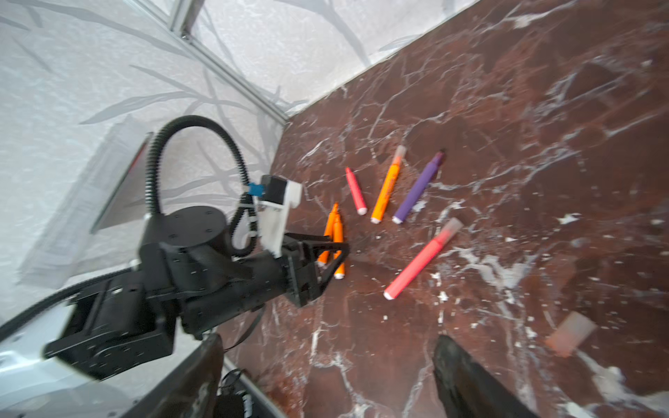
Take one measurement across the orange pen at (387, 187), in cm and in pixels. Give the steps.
Actual span: about 13.5 cm
Edges: (374, 223), (403, 146)
Span in pixels = sqrt((403 - 374)^2 + (223 - 146)^2) = 82 px
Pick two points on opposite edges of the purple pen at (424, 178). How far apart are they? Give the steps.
Actual span: about 12.3 cm
Edges: (395, 223), (443, 150)
Span in pixels = sqrt((443 - 395)^2 + (223 - 150)^2) = 87 px
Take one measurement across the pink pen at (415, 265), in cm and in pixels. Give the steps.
Actual span: about 13.4 cm
Edges: (386, 298), (458, 220)
Span in pixels = sqrt((458 - 386)^2 + (298 - 220)^2) = 106 px
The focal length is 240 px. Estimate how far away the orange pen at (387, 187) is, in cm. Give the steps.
Depth = focal length * actual span / span in pixels = 240 * 13.5 / 82 = 39.5 cm
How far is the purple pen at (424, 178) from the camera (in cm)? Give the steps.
Depth = focal length * actual span / span in pixels = 240 * 12.3 / 87 = 33.9 cm
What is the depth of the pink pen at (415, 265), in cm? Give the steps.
Depth = focal length * actual span / span in pixels = 240 * 13.4 / 106 = 30.3 cm
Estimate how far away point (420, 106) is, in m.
0.42
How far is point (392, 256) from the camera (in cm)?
35.3
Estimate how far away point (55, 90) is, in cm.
52.0
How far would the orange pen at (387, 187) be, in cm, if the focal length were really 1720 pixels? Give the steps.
Depth = focal length * actual span / span in pixels = 1720 * 13.5 / 82 = 283.2 cm
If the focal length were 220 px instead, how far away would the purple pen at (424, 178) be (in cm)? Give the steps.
Depth = focal length * actual span / span in pixels = 220 * 12.3 / 87 = 31.1 cm
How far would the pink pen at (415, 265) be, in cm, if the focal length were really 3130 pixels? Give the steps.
Depth = focal length * actual span / span in pixels = 3130 * 13.4 / 106 = 395.7 cm
